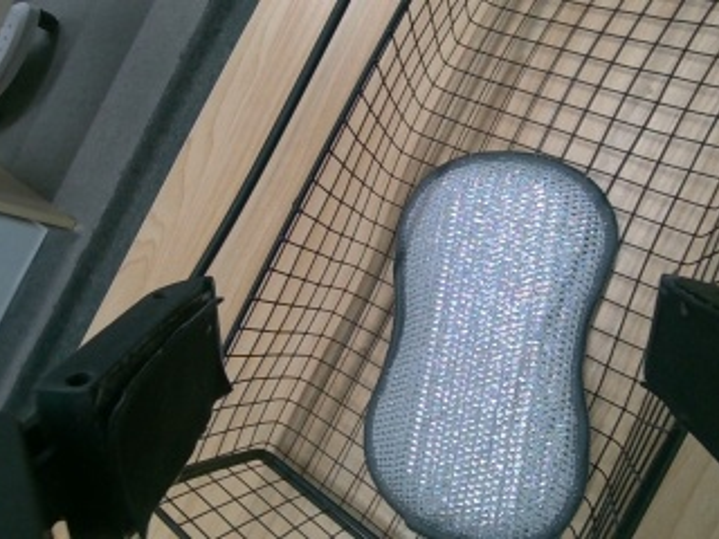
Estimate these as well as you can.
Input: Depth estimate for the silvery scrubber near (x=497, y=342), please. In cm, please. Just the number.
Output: 20.6
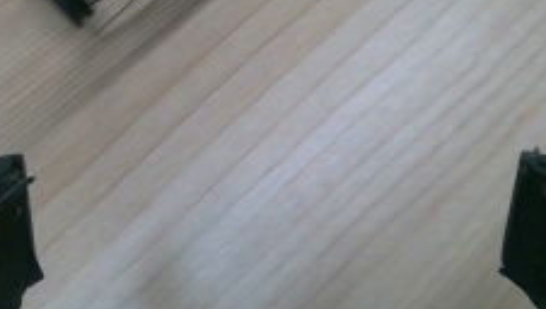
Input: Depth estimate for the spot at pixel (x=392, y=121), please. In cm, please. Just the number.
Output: 14.8
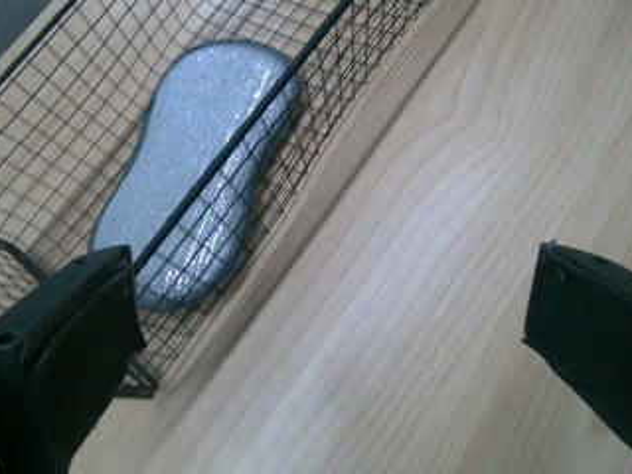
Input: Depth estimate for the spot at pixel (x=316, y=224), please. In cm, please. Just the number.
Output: 23.0
